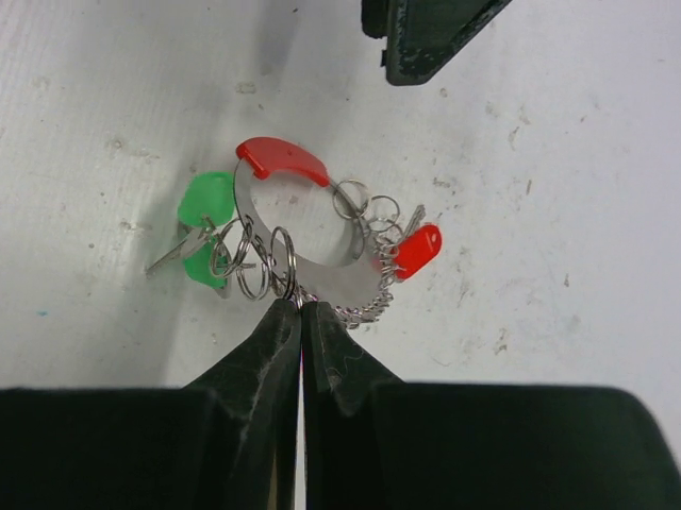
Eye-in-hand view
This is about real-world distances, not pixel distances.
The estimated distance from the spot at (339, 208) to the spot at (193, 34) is 12 centimeters.
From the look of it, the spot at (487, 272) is 34 centimeters from the camera.
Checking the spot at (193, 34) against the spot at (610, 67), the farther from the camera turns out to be the spot at (610, 67).
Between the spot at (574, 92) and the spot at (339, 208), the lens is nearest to the spot at (339, 208).
